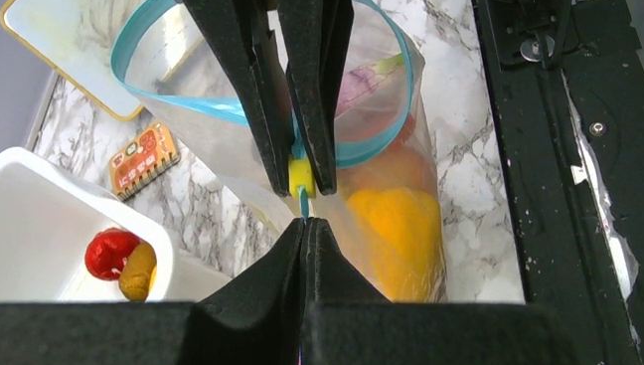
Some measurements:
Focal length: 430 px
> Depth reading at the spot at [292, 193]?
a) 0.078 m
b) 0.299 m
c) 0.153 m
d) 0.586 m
c
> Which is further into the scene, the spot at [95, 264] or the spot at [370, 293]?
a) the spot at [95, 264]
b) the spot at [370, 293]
a
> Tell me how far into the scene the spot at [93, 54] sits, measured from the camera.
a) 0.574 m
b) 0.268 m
a
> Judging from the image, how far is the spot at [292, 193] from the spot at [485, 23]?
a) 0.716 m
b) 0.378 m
b
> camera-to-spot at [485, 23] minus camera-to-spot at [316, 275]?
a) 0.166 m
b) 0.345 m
b
